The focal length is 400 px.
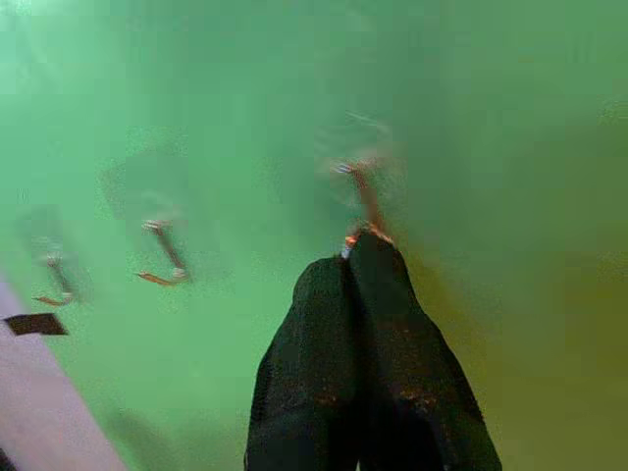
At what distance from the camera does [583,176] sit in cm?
7.8

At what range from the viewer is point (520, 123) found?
0.259 ft

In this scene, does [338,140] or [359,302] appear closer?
[359,302]

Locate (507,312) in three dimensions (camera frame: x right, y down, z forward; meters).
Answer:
(0.047, 0.020, 0.096)

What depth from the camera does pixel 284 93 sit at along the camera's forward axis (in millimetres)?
100

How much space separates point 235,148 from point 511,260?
0.258 ft

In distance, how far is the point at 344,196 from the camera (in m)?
0.104

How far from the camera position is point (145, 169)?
13.9cm

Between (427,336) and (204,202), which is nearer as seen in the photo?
(427,336)

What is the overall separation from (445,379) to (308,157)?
0.064 metres

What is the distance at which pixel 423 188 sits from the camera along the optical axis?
9.4 centimetres

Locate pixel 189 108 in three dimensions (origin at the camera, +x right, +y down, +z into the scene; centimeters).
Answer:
(-3.7, -3.6, 11.7)

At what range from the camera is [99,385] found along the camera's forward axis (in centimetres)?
26.1

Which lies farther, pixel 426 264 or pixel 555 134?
pixel 426 264

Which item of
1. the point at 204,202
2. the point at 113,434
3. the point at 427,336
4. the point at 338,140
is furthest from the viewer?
the point at 113,434

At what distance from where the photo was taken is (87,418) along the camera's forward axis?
1.001 ft

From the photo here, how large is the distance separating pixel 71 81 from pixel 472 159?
13.6 centimetres

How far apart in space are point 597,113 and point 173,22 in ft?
0.336

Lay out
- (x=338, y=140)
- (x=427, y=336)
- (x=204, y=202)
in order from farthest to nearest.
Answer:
(x=204, y=202) → (x=338, y=140) → (x=427, y=336)

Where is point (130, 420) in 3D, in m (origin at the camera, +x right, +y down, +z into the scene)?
(-0.121, 0.125, 0.262)

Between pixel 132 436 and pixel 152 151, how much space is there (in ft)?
0.749

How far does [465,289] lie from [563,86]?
0.049 metres

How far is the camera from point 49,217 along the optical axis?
190 millimetres
